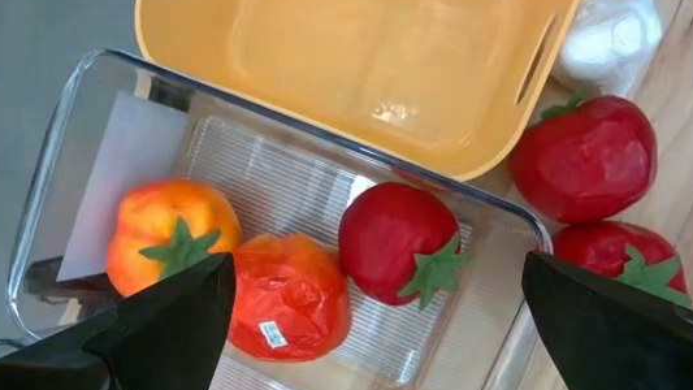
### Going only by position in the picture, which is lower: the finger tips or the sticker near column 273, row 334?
The sticker near column 273, row 334.

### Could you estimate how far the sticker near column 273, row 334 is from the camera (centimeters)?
22.7 cm.

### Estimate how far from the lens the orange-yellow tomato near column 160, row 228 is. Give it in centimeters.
22.9 cm.

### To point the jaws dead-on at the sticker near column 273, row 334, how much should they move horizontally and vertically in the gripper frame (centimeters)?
4.7 cm to the left; 9.0 cm down.

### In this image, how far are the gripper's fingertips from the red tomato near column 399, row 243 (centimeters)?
10.2 cm.

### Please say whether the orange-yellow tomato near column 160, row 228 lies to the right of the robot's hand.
No.

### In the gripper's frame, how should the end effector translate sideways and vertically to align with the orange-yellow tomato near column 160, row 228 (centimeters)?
10.9 cm to the left; 3.7 cm down.

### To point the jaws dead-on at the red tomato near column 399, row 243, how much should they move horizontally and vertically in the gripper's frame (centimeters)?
1.9 cm to the right; 3.6 cm down.

